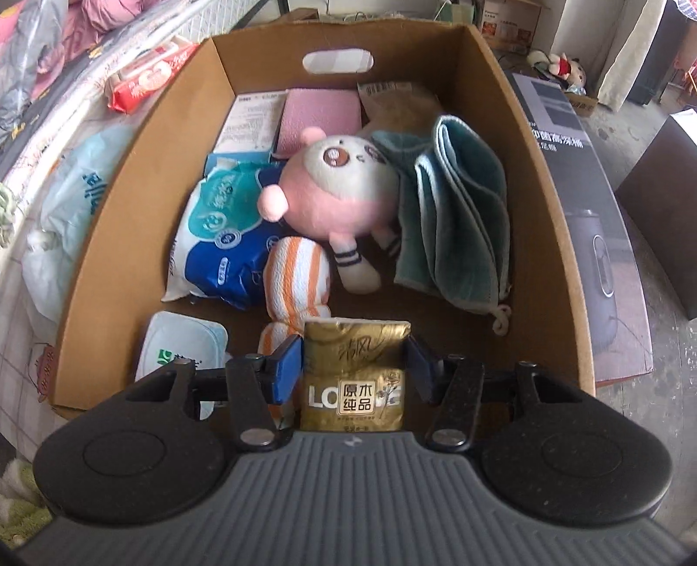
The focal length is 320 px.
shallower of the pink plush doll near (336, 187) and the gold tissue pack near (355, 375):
The gold tissue pack.
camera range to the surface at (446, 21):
1198 mm.
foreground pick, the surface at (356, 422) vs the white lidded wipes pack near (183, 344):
The surface at (356, 422).
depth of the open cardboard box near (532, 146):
168 mm.
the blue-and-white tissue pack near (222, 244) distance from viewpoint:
231 mm.
